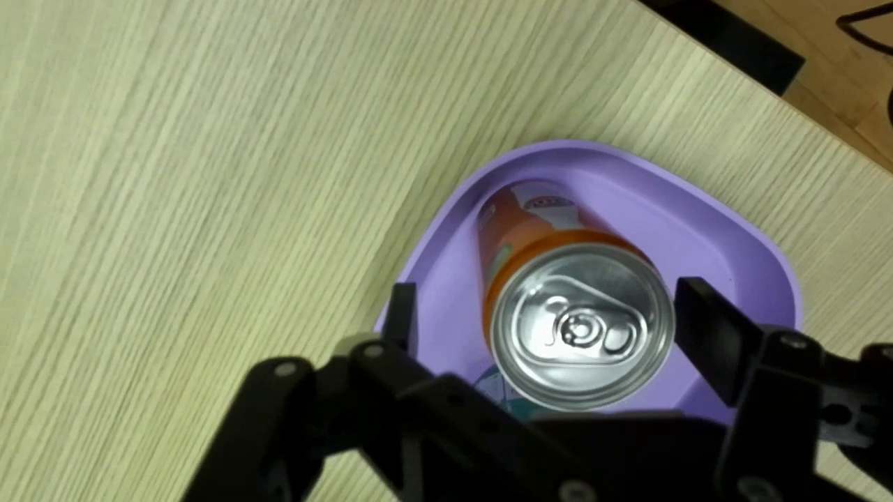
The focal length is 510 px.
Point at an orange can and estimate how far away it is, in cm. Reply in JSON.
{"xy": [578, 305], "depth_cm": 14.6}
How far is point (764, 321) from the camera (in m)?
0.25
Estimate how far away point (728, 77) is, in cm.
23.0
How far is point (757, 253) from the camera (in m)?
0.23
